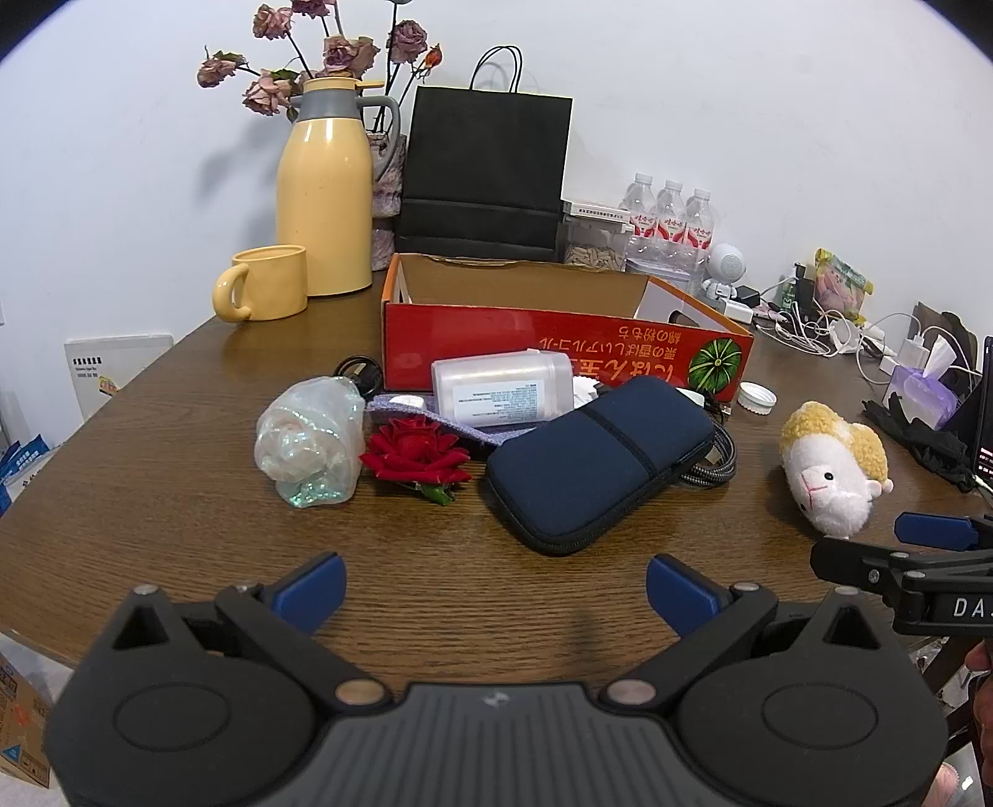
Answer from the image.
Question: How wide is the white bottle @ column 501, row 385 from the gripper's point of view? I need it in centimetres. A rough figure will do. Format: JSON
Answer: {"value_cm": 4}

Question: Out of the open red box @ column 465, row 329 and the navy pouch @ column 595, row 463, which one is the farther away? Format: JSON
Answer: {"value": "open red box"}

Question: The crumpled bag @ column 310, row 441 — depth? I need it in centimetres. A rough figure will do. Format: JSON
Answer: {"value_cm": 21}

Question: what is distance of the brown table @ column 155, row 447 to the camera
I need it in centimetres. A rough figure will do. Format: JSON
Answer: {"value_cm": 26}

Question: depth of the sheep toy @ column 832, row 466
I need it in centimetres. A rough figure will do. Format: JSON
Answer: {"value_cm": 24}

